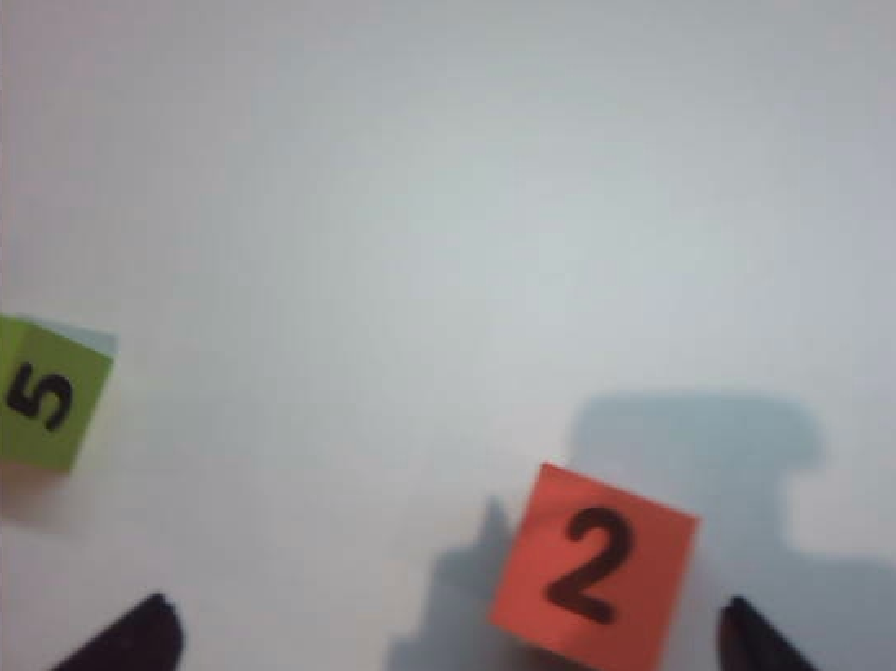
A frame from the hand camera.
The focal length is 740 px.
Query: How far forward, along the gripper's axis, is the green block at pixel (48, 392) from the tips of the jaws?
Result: 6.7 inches
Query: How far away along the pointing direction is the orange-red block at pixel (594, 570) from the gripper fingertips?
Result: 3.5 inches
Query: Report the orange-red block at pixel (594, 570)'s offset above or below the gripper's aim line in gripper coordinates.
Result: down 3.6 inches
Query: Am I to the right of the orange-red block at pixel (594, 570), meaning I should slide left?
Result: no
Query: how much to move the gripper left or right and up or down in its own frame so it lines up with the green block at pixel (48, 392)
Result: left 7.1 inches, down 3.5 inches
